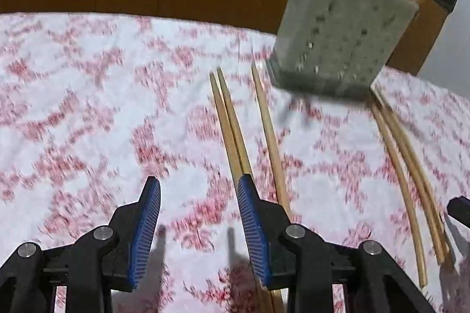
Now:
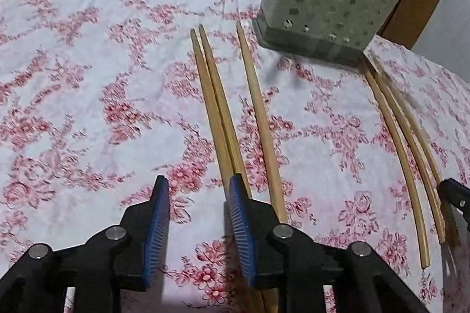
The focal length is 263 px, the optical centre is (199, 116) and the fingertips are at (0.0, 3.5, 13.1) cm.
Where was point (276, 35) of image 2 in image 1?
[288, 77]
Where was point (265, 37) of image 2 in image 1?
[277, 78]
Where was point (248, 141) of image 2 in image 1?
[263, 179]
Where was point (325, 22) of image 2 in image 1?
[332, 63]
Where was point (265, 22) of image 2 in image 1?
[277, 64]
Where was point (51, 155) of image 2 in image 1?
[88, 192]
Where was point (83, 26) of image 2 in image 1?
[110, 67]
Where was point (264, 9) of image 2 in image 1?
[277, 50]
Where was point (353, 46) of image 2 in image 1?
[360, 83]
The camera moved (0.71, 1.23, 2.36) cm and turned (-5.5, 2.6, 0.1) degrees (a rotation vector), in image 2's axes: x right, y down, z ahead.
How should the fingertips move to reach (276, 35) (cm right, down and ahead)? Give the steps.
In image 1: (288, 77)
Lens distortion: too large to triangulate
Depth ≈ 24.5 cm
Right of the camera ≈ 7.7 cm
Down from the camera ≈ -8.1 cm
Offset = (right, down, depth) - fingertips = (7.7, -8.1, 24.5) - (0.0, 3.5, 13.1) = (7.7, -11.6, 11.4) cm
Is that point where the fingertips would close? no
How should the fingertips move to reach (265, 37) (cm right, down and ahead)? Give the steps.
In image 1: (277, 78)
Lens distortion: too large to triangulate
Depth ≈ 24.9 cm
Right of the camera ≈ 6.6 cm
Down from the camera ≈ -7.9 cm
Offset = (right, down, depth) - fingertips = (6.6, -7.9, 24.9) - (0.0, 3.5, 13.1) = (6.6, -11.4, 11.8) cm
Is that point where the fingertips would close? no
